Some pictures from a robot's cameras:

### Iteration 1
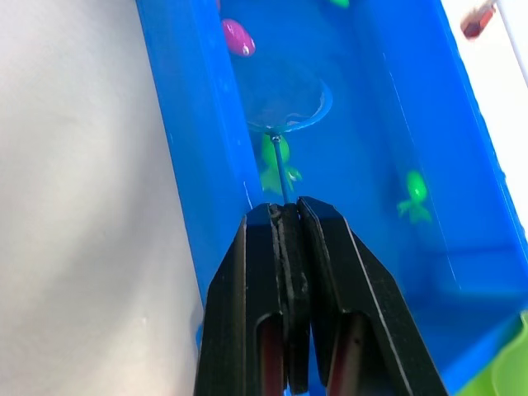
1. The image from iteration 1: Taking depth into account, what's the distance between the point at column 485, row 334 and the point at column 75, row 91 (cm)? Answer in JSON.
{"result_cm": 24.2}
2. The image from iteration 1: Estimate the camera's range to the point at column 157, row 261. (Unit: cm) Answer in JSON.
{"result_cm": 15.5}

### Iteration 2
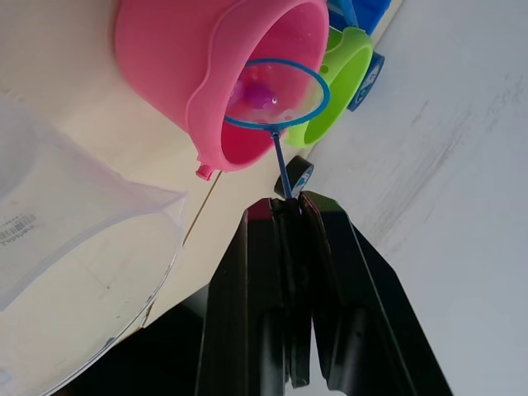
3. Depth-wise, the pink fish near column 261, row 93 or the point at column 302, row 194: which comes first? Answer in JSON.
{"result": "point at column 302, row 194"}
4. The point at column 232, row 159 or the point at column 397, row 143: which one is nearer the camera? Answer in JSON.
{"result": "point at column 232, row 159"}
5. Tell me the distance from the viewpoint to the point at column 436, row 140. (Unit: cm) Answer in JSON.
{"result_cm": 68.1}
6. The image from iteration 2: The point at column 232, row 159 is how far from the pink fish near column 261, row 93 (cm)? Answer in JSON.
{"result_cm": 4.8}
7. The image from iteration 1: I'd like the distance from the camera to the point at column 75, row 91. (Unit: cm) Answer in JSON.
{"result_cm": 15.8}
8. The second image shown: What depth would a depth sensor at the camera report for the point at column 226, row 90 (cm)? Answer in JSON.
{"result_cm": 13.9}
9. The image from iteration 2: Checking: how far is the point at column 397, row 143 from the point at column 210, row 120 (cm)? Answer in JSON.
{"result_cm": 65.3}
